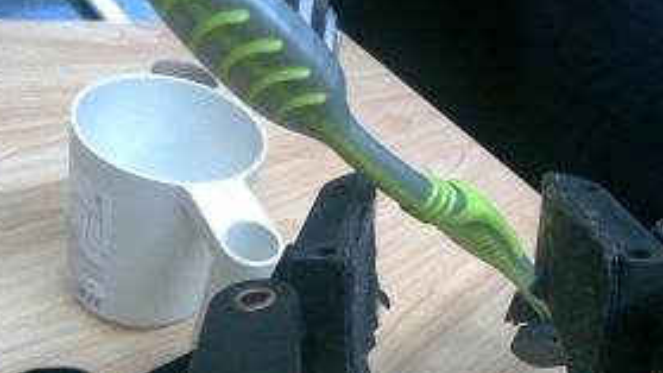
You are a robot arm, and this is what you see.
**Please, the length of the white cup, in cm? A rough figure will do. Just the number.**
11

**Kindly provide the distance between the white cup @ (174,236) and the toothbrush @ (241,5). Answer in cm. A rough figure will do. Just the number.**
16

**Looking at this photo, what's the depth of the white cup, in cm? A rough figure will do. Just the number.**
20

